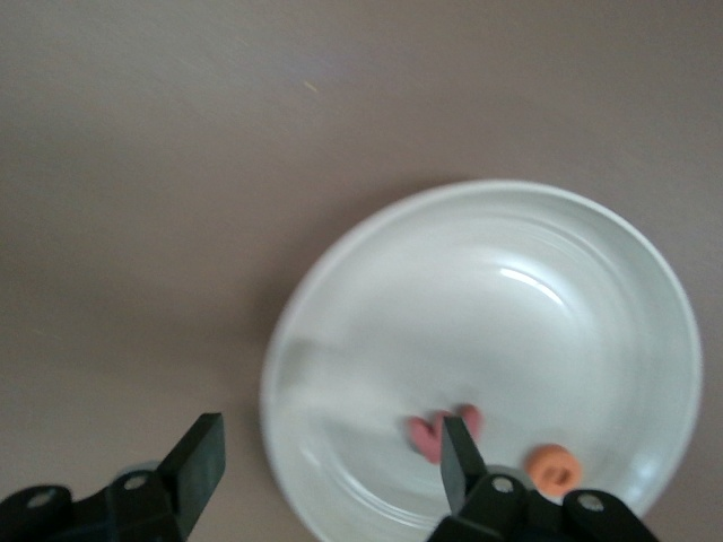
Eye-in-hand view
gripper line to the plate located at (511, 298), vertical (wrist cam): up: 4.2 cm
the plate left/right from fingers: right: 8.0 cm
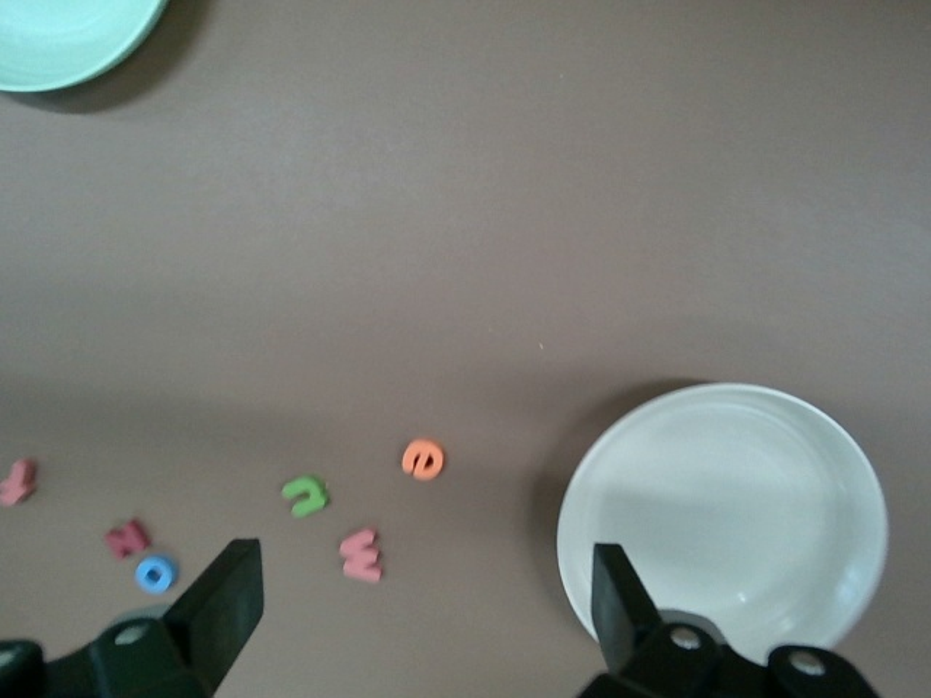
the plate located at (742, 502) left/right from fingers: right: 18.8 cm
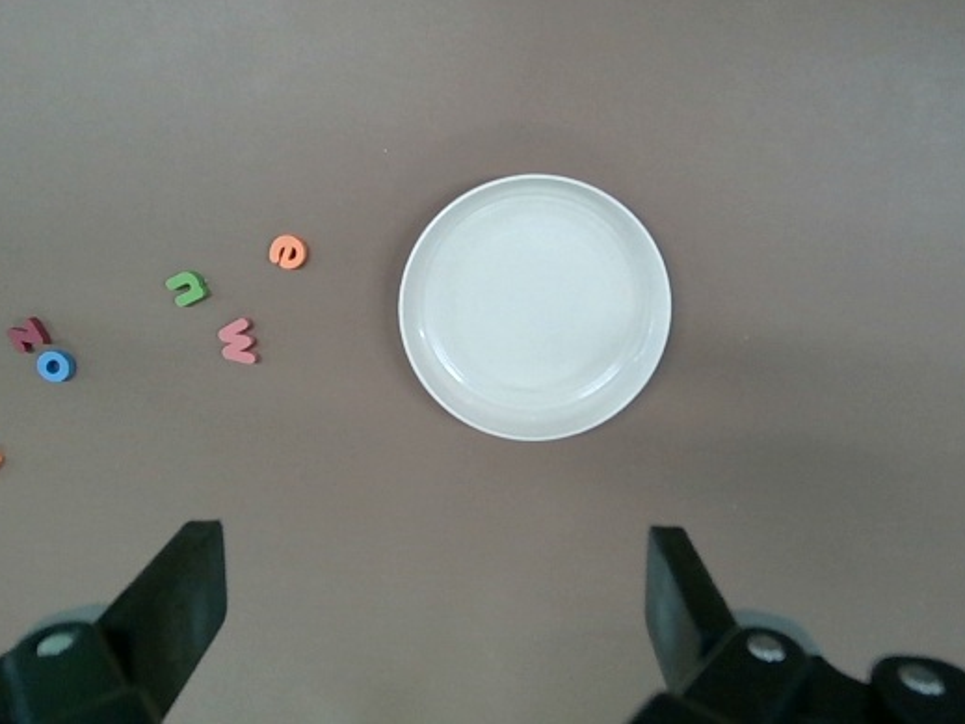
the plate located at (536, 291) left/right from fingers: right: 4.9 cm
